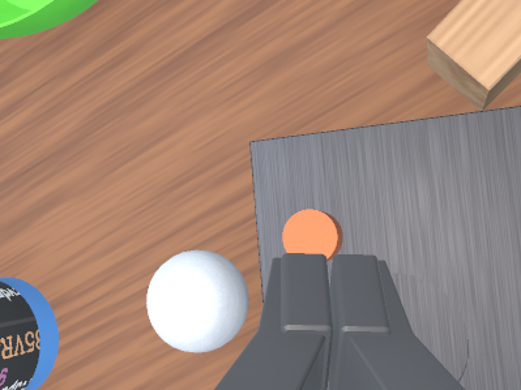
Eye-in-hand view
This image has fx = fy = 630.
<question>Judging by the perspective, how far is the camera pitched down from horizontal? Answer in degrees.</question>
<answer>74</answer>
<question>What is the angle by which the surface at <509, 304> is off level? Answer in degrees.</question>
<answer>0</answer>
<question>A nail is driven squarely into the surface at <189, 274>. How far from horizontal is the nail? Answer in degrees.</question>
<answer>53</answer>
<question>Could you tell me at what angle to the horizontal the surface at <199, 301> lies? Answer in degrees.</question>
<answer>23</answer>
